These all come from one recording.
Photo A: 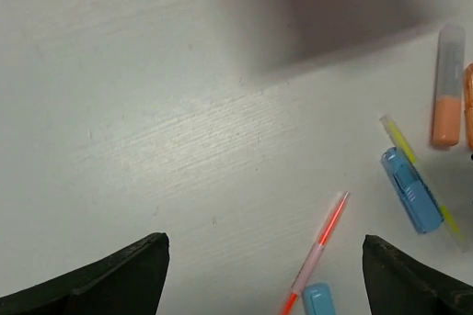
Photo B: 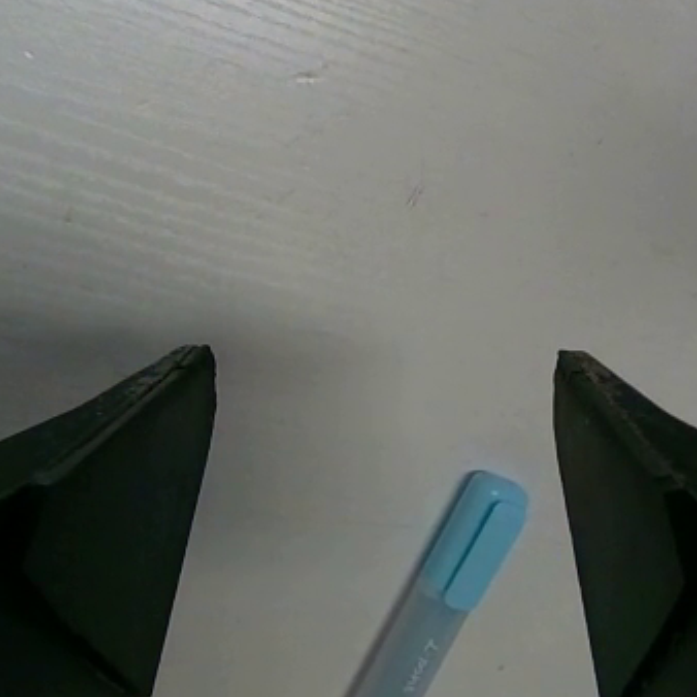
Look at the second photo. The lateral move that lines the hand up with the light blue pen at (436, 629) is 1.5 centimeters right.
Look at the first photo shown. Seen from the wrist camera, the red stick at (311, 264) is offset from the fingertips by 3.6 centimeters right.
